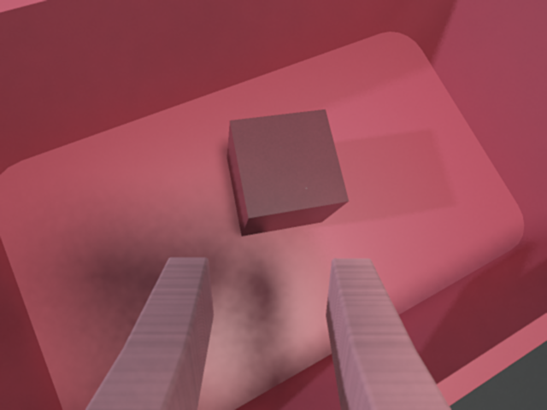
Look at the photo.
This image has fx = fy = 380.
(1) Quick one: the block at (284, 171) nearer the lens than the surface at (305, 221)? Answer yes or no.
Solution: yes
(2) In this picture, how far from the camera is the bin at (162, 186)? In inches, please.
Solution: 6.7 in
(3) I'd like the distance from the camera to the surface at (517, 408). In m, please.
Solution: 0.171 m
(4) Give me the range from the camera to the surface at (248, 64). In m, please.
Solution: 0.176 m
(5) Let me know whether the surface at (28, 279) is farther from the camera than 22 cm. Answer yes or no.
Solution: no
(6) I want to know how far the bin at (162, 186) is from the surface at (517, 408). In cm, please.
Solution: 18.7 cm
